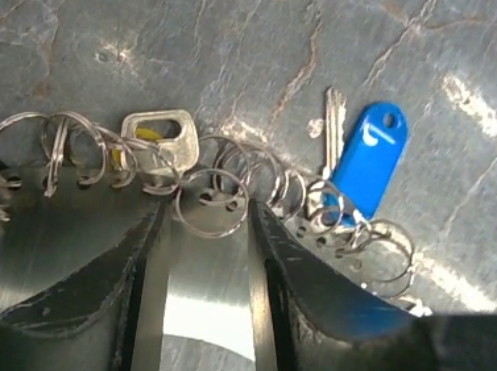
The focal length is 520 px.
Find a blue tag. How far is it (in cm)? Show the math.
Position in the image: (373, 149)
Edges: (351, 200), (393, 104)
Apparent span = √((393 − 351)² + (200 − 104)²) = 105 px
Actual span ≈ 3.9 cm
Depth = focal length × actual span ÷ apparent span = 520 × 3.9 ÷ 105 = 19.3 cm
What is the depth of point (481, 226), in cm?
21.7
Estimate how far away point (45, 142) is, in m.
0.15
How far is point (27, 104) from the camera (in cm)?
14.8
